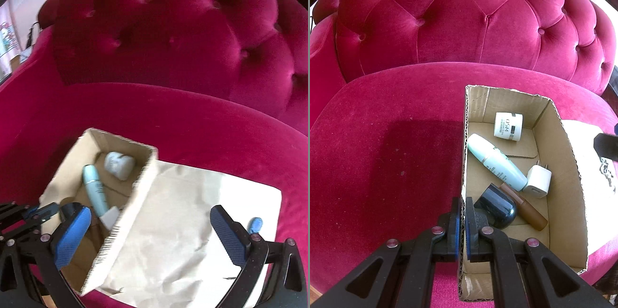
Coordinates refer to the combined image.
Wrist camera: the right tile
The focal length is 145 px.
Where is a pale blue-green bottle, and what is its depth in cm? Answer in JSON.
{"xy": [495, 162], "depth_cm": 17.7}
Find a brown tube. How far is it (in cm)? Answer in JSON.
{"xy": [525, 207], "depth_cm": 16.0}
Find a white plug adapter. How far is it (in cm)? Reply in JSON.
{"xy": [538, 181], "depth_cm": 16.4}
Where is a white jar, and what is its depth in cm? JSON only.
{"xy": [508, 127], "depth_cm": 20.5}
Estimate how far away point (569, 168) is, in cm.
14.1
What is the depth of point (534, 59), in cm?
35.9
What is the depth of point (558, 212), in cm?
14.8
